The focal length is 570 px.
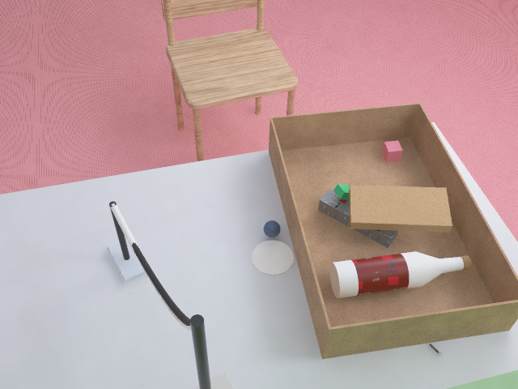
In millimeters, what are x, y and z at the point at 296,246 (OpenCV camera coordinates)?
(84, 117, 1266)

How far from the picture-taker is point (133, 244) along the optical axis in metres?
1.079

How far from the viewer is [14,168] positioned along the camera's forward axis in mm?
2464

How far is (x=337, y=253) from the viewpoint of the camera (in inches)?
51.05

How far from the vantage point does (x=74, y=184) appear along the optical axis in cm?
142.7

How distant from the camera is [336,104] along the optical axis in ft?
9.189

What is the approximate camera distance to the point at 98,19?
3.272 m

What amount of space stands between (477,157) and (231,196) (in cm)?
157.8

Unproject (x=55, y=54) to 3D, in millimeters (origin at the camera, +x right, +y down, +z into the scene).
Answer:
(-1089, -747, 3031)

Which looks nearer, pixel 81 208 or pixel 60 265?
pixel 60 265

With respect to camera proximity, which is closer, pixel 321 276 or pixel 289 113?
pixel 321 276

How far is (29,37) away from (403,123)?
7.902 feet

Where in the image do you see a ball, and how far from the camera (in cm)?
(272, 228), 129.9 cm

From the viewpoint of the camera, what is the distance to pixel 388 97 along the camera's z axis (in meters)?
2.843

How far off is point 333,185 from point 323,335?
1.509 ft

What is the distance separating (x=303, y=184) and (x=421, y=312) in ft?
1.413

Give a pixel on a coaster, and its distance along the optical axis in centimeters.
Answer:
(273, 258), 128.3 centimeters

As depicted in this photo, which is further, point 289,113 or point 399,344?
point 289,113

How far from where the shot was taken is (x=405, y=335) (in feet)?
3.639
